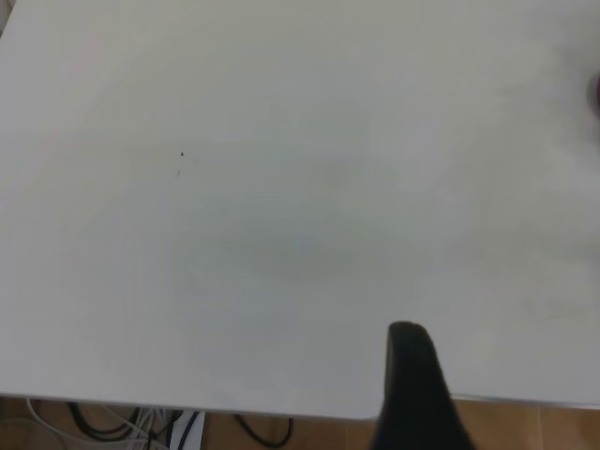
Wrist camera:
What depth does the camera see the spot at pixel <461, 61> at (m)?
Answer: 0.615 m
What depth does the camera see the spot at pixel <168, 126> at (m)?
Answer: 0.582 m
What depth does the camera see the spot at pixel <156, 184> at (m)?
Answer: 0.553 m
What depth does the camera see the spot at pixel <207, 281> at (m)?
Answer: 0.509 m
What depth does the camera see the spot at pixel <405, 60> at (m)?
Answer: 0.617 m
What depth does the camera see the spot at pixel <472, 210> at (m)?
Answer: 0.538 m
Checking: how far is the spot at pixel <461, 61> from the spot at pixel <207, 281> (m)?
Answer: 0.355 m
What distance separates the spot at pixel <440, 400> from the camera (m)?
Answer: 0.093 m
